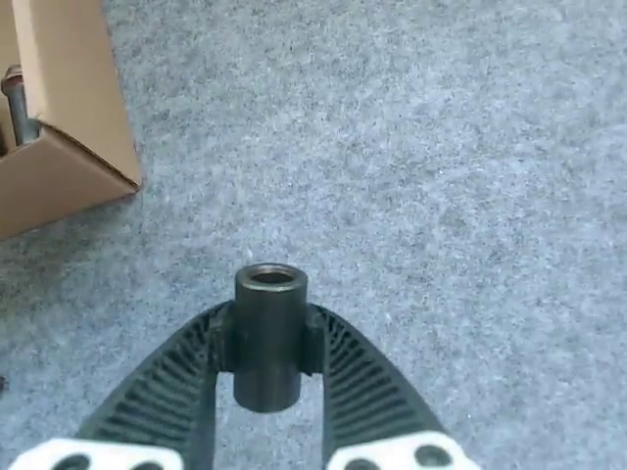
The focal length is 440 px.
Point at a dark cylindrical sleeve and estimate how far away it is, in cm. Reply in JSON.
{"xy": [269, 338], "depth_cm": 11.4}
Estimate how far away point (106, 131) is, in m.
0.182
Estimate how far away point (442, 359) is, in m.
0.172
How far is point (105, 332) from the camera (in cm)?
19.8
